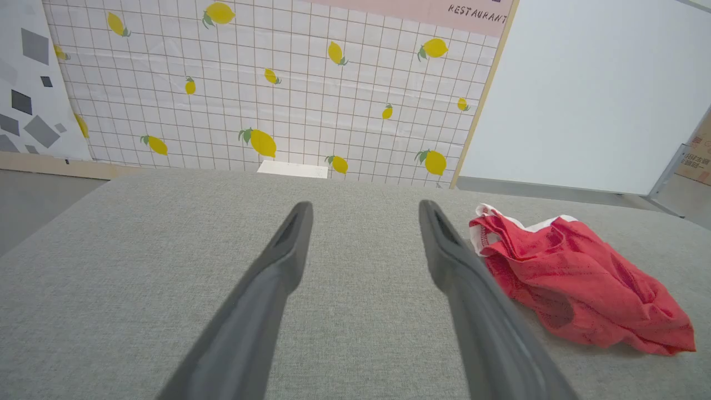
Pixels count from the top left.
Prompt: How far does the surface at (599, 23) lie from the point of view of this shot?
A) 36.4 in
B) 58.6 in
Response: A

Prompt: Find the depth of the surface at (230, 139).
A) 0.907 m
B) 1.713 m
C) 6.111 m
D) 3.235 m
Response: A

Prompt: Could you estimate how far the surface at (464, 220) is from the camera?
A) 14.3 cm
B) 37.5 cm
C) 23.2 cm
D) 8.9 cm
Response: B

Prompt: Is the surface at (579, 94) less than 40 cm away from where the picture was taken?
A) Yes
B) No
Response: B

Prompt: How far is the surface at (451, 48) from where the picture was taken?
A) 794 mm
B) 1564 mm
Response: A

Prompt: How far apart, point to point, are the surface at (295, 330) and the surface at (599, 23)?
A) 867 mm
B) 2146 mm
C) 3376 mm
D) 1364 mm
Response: D

